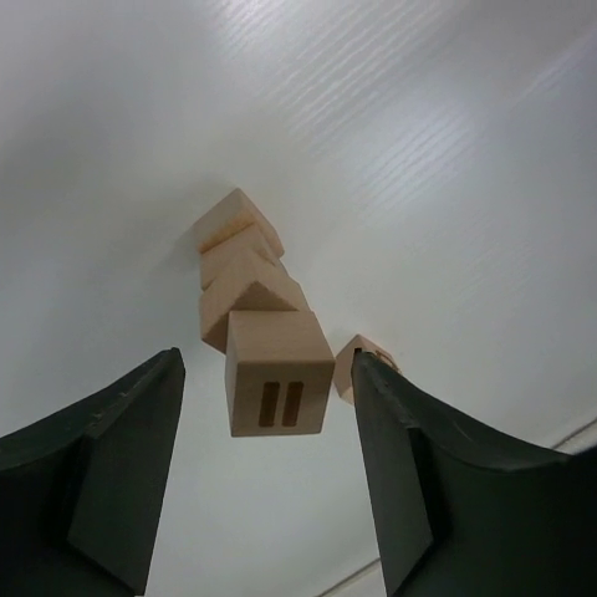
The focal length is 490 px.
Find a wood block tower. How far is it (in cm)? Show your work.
Pixel: (259, 320)
Edges: (202, 334), (306, 302)
Size in pixels = sqrt((306 - 202)**2 + (334 - 302)**2) = 109 px
Actual size ~ 3.8 cm
Distance = focal length * actual size / size in pixels = 490 * 3.8 / 109 = 17.1 cm
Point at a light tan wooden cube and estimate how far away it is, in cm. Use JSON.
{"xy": [341, 384], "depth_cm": 28.6}
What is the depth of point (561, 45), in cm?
22.8
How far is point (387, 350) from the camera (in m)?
0.301
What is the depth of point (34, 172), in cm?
21.4
